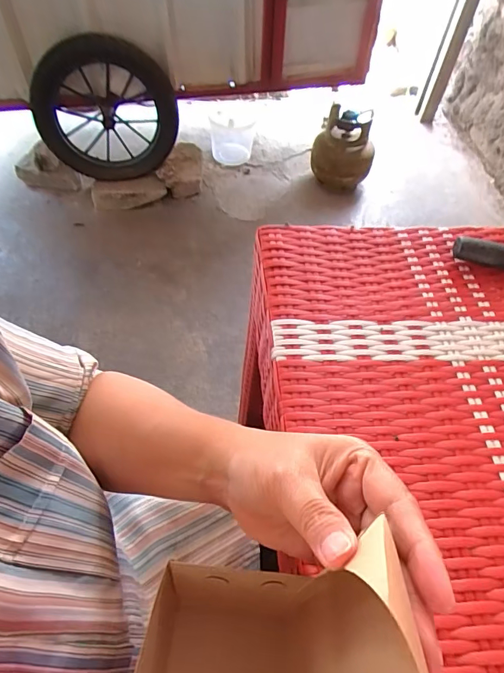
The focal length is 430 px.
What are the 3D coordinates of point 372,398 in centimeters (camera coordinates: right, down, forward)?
(10.3, 5.3, 36.4)

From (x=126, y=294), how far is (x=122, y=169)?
0.502m

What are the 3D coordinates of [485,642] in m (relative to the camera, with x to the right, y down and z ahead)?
(0.147, 0.192, 0.269)

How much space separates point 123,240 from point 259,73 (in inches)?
28.50

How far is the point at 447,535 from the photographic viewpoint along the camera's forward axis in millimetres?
306

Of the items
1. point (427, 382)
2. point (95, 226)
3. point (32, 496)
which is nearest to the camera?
point (32, 496)

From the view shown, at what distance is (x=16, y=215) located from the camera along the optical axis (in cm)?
156.8

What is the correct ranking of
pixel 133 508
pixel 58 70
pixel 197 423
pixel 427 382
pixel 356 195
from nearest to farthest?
1. pixel 197 423
2. pixel 427 382
3. pixel 133 508
4. pixel 58 70
5. pixel 356 195

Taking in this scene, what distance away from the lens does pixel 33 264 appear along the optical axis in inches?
56.24

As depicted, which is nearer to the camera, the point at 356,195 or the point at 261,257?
the point at 261,257

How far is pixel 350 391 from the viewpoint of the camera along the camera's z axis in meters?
0.367

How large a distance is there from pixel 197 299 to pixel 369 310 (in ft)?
3.353

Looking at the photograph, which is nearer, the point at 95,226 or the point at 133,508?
the point at 133,508

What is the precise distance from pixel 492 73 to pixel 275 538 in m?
2.498

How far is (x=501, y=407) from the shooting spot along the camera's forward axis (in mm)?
372

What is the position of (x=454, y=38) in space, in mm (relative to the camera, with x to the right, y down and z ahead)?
(1027, -1510, 2166)

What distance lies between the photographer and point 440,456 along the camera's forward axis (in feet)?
1.114

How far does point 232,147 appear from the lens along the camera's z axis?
72.94 inches

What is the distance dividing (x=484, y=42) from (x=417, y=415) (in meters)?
2.346

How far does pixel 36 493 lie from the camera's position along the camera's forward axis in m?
0.260

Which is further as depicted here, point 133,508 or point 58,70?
point 58,70

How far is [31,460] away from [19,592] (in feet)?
0.230

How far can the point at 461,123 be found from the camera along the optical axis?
2140mm
